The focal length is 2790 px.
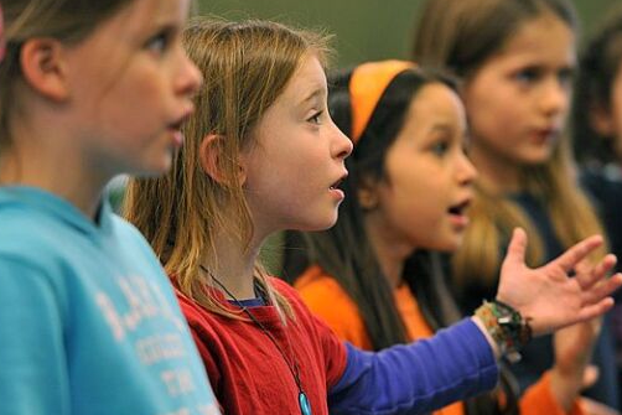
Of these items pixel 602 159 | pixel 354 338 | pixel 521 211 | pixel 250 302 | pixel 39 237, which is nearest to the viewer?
pixel 39 237

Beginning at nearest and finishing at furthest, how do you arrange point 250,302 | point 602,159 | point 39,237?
point 39,237 → point 250,302 → point 602,159

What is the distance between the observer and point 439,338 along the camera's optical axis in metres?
4.05

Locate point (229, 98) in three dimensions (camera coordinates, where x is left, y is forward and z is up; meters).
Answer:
(0.11, 3.69, 0.14)

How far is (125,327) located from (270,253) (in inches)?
65.3

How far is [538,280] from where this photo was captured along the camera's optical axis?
398cm

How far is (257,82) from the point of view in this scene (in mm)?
3692

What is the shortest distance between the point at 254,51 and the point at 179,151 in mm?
167

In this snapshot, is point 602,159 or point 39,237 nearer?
point 39,237

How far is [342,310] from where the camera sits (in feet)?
14.8

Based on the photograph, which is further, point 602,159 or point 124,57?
point 602,159

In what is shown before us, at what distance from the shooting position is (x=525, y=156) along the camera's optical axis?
5668 millimetres

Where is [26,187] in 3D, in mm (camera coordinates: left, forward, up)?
(274, 2689, 19)

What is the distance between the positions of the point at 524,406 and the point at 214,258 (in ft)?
4.43

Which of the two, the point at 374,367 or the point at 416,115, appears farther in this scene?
the point at 416,115

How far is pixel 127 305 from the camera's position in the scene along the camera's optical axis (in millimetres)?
2719

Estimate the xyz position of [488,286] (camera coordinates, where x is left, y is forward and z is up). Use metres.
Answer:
(-0.34, 5.31, -0.15)

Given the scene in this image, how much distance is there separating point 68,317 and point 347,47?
33.2 feet

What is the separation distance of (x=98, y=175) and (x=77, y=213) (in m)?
0.05

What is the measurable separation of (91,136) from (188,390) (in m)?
0.28

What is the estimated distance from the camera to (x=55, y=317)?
2552mm

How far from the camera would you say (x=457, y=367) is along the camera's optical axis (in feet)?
13.0

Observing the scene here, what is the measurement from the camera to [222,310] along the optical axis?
138 inches
